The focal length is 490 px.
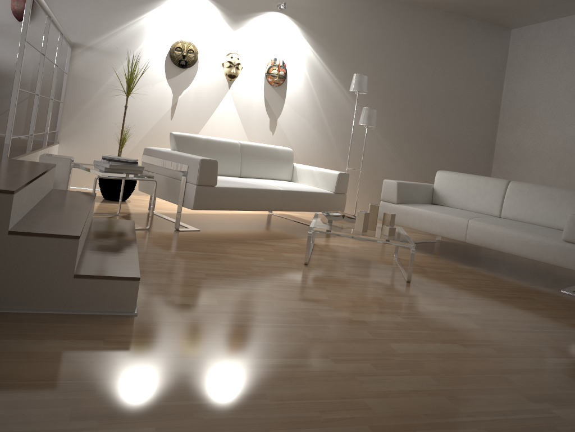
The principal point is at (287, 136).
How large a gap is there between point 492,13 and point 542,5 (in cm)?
65

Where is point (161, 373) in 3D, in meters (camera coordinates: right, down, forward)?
(-0.40, 0.74, 1.55)

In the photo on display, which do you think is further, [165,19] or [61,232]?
[165,19]

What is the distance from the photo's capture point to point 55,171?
315 centimetres

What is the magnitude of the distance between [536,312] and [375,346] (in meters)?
1.43

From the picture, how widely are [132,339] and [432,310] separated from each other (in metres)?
1.61

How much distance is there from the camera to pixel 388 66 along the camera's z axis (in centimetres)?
626

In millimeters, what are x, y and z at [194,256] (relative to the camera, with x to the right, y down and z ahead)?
(-582, 739, 3060)

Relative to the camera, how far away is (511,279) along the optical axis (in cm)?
373

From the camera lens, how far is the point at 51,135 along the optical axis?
16.6 ft

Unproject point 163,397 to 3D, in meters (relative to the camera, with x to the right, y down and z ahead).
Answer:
(-0.36, 0.75, 1.41)

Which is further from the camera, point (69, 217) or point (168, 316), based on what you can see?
point (69, 217)

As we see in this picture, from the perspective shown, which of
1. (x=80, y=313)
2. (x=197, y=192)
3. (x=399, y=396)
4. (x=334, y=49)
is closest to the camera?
(x=399, y=396)

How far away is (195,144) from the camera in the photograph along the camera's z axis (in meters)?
4.37

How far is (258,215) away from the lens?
5118 millimetres

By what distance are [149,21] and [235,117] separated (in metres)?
1.41

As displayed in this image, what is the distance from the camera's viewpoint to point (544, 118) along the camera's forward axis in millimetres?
6091

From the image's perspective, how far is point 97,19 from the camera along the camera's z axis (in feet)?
16.9

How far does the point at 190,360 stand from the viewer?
65.7 inches

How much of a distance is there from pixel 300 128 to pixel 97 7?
260 cm

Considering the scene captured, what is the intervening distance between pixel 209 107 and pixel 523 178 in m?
4.05

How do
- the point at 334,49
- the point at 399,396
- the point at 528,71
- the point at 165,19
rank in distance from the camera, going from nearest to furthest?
1. the point at 399,396
2. the point at 165,19
3. the point at 334,49
4. the point at 528,71
